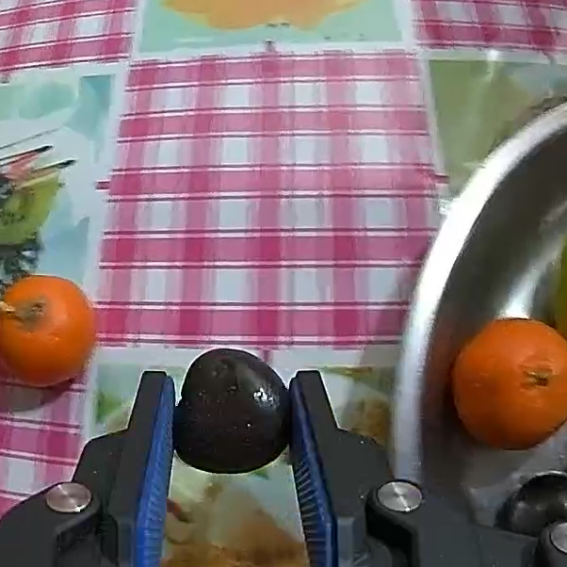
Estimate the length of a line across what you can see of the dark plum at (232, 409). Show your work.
Real span: about 2.8 cm
Endpoints: (232, 348), (232, 474)
Span in pixels = 474 - 348 = 126 px
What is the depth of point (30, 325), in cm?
17.1
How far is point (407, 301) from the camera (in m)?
0.187
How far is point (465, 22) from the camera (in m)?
0.227
